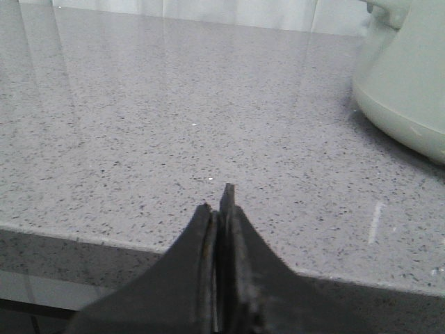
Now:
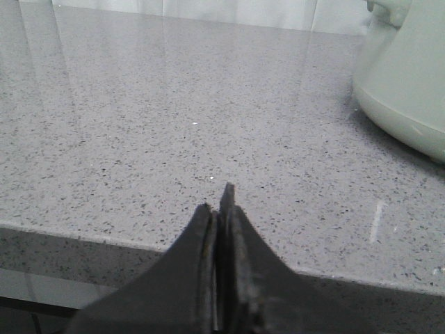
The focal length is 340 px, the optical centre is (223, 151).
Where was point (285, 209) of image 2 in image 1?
[284, 210]
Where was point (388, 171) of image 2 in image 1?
[387, 172]
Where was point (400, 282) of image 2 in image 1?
[397, 282]
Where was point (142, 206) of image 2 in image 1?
[141, 207]
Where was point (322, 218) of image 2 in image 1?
[321, 219]
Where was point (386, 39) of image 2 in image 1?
[384, 40]
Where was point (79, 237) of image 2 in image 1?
[77, 239]
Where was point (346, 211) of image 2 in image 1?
[345, 212]
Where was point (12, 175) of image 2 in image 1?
[11, 177]
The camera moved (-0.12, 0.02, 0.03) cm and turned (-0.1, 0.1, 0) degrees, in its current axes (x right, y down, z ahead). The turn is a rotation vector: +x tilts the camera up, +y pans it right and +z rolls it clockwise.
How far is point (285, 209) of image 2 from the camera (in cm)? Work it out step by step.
Match in image 1: (284, 210)
Lens distortion: small
Corrected for the turn = (284, 210) rotated by (0.1, -0.1, 0) degrees = (283, 209)
Disparity in x = 283 − 285 = -2 px, too small to triangulate
Depth ≈ 22.0 cm
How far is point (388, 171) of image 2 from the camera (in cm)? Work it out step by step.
Match in image 1: (387, 172)
Lens distortion: small
Corrected for the turn = (387, 172) rotated by (0.1, -0.1, 0) degrees = (386, 171)
Disparity in x = 386 − 388 = -2 px, too small to triangulate
Depth ≈ 26.6 cm
